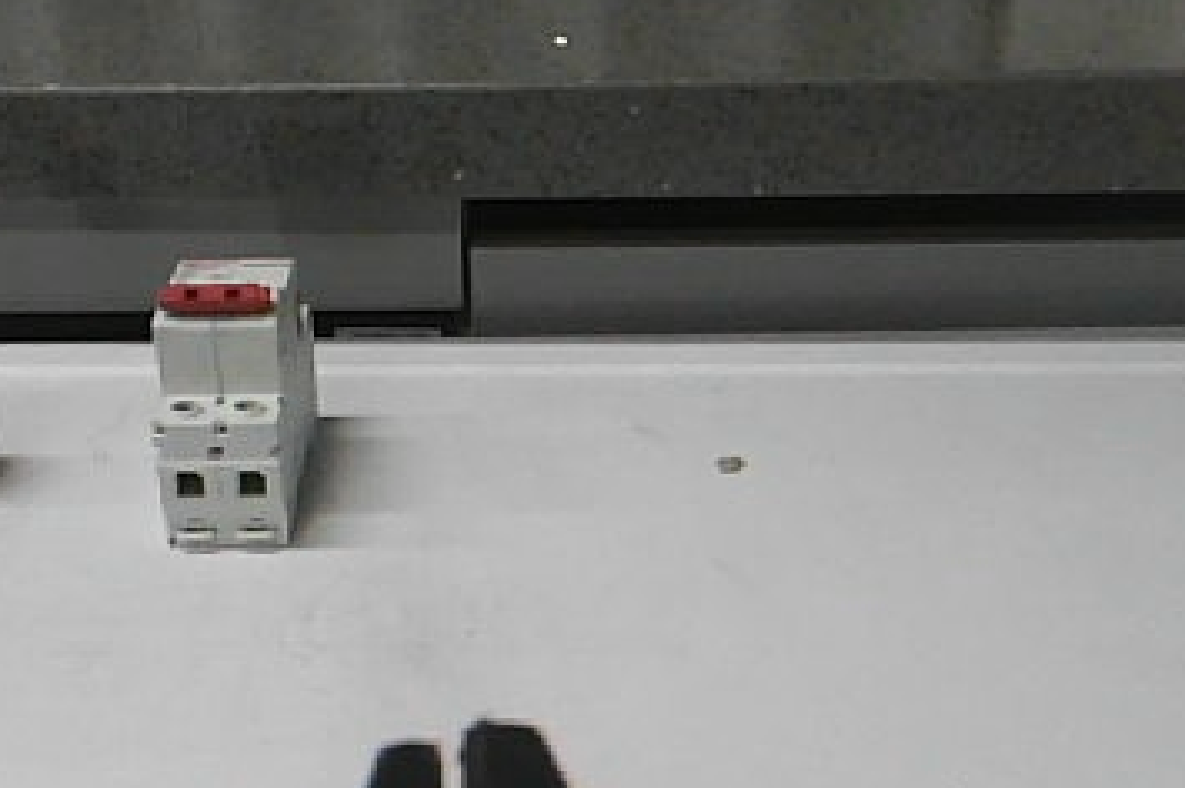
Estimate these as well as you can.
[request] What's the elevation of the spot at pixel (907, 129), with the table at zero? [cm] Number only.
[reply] 8.1
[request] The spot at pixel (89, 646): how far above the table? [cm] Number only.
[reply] 0.0
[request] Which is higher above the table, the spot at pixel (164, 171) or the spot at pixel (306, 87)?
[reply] spot at pixel (306, 87)
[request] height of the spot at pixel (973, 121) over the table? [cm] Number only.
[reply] 8.3
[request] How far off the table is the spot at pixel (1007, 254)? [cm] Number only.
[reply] 2.8
